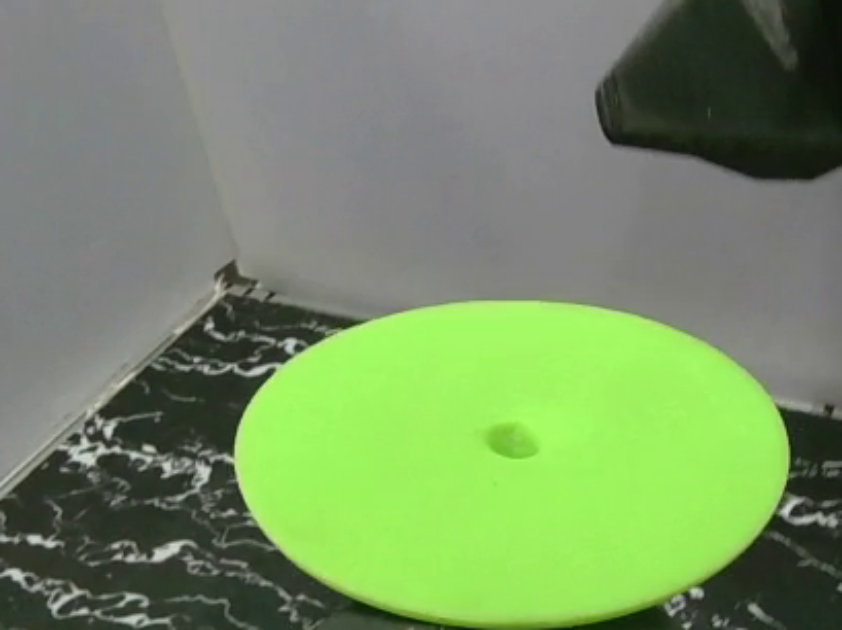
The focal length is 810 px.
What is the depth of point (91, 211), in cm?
73.1
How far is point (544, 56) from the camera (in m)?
0.630
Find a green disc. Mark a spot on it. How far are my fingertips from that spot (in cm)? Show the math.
Where the fingertips would meet: pixel (514, 520), depth ≈ 14.9 cm
Green disc: pixel (472, 464), depth ≈ 10.3 cm
Ahead = object depth - fingertip depth = 10.3 - 14.9 = -4.6 cm
Right of the fingertips ≈ -0.5 cm
Down from the fingertips ≈ -1.3 cm
Straight-line distance = √(ahead² + right² + down²) = √((-4.6)² + (-0.5)² + (-1.3)²) = 4.8 cm
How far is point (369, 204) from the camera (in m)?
0.797
